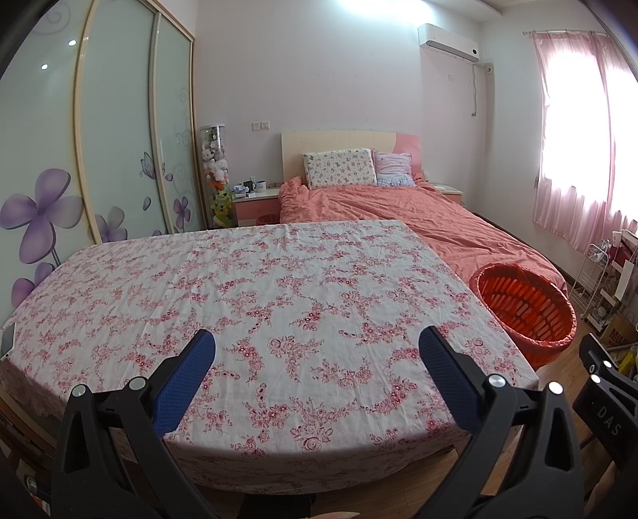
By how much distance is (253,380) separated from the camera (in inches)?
8.78

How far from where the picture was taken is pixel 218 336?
0.270 metres

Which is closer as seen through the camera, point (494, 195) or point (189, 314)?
point (189, 314)

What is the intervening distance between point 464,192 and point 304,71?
2183 mm

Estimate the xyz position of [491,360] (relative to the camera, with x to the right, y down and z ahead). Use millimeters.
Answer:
(218, 124, 236)

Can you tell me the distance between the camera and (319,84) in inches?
75.07

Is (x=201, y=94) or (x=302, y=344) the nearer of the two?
(x=302, y=344)

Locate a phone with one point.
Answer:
(7, 339)

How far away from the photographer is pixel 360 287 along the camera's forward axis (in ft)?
1.217

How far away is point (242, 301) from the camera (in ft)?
1.086

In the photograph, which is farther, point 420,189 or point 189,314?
point 420,189

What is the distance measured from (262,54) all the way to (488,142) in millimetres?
2595

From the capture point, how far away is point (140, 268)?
0.412 meters

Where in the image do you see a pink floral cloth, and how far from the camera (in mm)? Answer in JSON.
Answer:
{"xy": [259, 304], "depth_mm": 327}

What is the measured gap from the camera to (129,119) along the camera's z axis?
2.782 ft

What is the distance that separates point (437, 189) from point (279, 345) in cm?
200.3

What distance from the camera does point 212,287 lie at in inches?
14.15

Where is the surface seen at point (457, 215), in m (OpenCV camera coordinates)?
(0.867, -0.288, 1.335)

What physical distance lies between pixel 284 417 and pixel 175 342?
0.162 m
